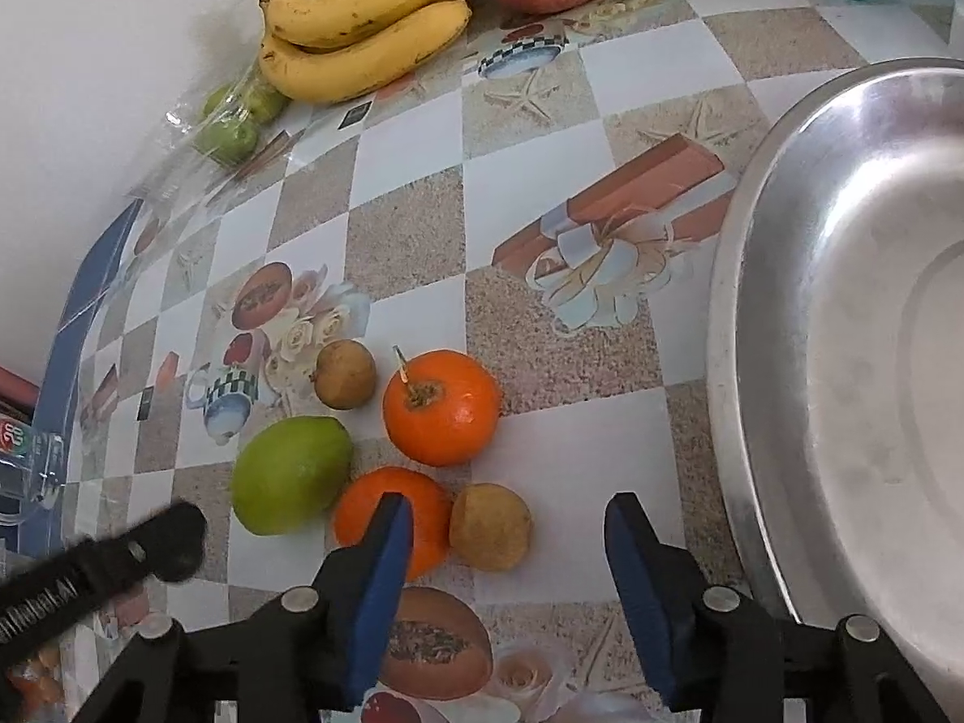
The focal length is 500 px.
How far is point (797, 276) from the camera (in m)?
0.13
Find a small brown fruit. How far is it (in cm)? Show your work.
Location: (490, 531)
Edge pixels: (450, 521), (531, 532)
Size in the image = √((531 − 450)² + (532 − 521)²) = 82 px
True size ≈ 2.3 cm
Distance from the camera = focal length × true size / size in the image = 500 × 2.3 / 82 = 14.0 cm
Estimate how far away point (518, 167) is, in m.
0.20
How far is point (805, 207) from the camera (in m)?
0.12
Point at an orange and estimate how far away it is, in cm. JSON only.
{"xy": [432, 502], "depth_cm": 14.4}
